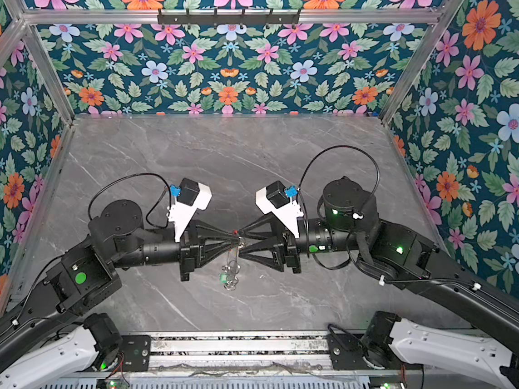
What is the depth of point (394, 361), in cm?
65.4
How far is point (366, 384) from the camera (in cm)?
72.0
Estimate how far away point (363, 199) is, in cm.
47.3
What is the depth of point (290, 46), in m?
1.05
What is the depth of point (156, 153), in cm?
112.4
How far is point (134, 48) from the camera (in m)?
1.05
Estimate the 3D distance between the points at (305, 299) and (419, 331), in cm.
27.3
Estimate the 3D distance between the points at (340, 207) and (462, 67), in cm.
72.5
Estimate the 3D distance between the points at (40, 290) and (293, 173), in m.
0.81
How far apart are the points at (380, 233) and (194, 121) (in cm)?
80.1
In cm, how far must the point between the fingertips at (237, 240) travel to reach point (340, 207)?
17.6
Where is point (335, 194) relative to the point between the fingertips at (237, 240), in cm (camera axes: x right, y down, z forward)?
14.1, -8.6, -5.9
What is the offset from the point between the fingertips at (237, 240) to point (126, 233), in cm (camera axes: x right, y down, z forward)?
-15.9, -3.9, -10.6
